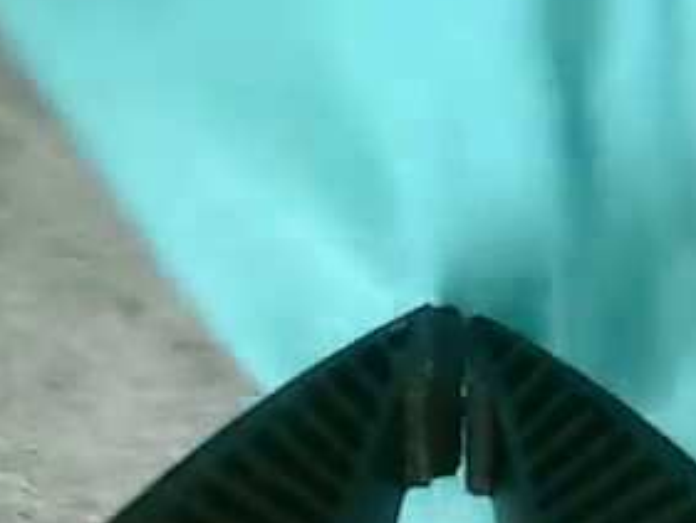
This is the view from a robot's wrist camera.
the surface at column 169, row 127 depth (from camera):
15.2 centimetres
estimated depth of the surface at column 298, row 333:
17.1 centimetres
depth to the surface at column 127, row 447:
20.4 centimetres
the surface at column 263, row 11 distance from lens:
13.6 centimetres
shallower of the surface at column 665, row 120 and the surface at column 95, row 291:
the surface at column 665, row 120
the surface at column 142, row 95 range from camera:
14.9 centimetres
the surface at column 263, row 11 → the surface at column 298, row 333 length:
5.4 centimetres
